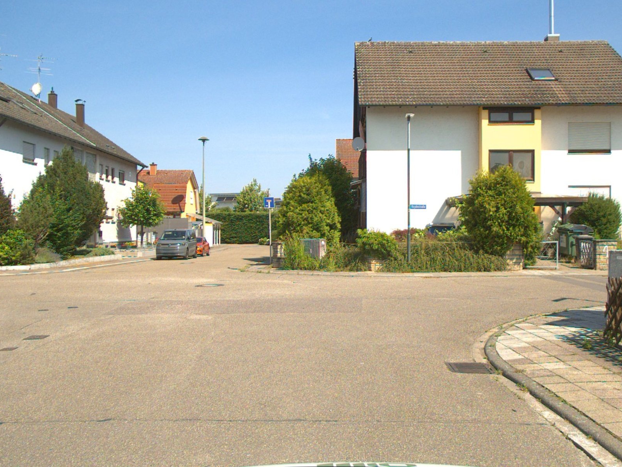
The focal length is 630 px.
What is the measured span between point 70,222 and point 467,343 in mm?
24828

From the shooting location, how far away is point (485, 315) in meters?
10.8

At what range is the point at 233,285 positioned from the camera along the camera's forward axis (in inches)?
672

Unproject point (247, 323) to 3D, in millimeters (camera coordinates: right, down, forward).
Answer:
(-1014, 1387, 10155)

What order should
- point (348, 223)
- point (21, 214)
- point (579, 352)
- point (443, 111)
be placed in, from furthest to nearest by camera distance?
1. point (348, 223)
2. point (443, 111)
3. point (21, 214)
4. point (579, 352)

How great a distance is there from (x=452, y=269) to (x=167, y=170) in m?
56.8

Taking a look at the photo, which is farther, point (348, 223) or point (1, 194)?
point (348, 223)

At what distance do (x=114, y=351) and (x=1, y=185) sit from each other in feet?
68.7

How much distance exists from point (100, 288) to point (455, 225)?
1636 centimetres

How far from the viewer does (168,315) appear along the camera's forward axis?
37.4 feet

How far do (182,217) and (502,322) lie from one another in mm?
63008

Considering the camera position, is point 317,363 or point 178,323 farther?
point 178,323

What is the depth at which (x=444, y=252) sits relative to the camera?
71.6 feet

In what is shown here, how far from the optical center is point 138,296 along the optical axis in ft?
48.4

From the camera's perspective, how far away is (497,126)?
27789 mm

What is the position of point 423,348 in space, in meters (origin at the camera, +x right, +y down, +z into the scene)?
(1.44, 1.41, 8.03)

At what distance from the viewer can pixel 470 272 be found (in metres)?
21.1

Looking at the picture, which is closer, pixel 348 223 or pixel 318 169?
pixel 348 223

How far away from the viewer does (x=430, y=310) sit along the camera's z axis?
11.5 m

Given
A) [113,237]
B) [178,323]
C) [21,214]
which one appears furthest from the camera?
[113,237]

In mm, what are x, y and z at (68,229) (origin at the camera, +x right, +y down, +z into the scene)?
(-11464, -183, 30097)

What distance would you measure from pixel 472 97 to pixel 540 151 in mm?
3807

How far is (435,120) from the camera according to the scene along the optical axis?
2871 centimetres
